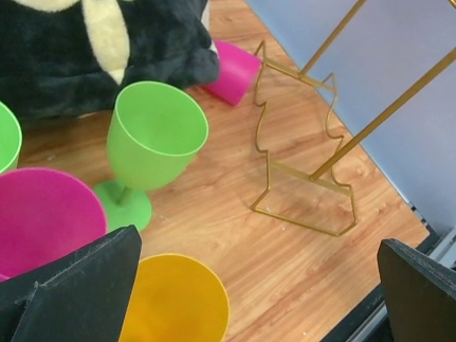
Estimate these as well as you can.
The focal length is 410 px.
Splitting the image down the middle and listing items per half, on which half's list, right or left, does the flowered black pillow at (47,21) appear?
left
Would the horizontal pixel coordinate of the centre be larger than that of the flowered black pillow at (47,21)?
yes
